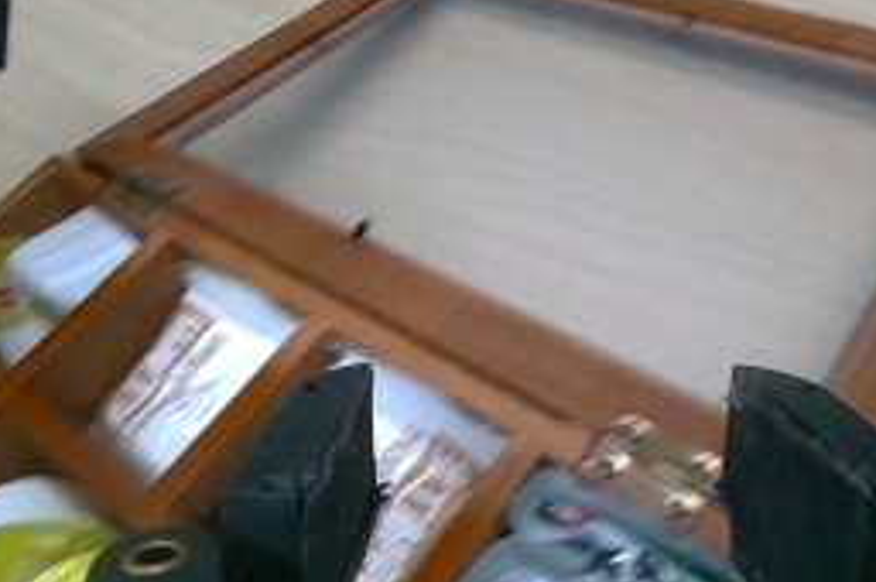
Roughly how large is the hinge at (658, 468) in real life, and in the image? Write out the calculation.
Physical size: about 2.5 cm
Opposite edges: (599, 438), (714, 498)
Size in pixels = sqrt((714 - 599)^2 + (498 - 438)^2) = 130 px
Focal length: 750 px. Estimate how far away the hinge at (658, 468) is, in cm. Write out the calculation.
Depth = focal length * physical size / size in pixels = 750 * 2.5 / 130 = 14.4 cm
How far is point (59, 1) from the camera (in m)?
0.396
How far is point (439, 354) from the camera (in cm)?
17.2
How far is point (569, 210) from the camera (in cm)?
25.4
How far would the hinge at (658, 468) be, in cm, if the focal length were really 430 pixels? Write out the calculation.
Depth = focal length * physical size / size in pixels = 430 * 2.5 / 130 = 8.3 cm
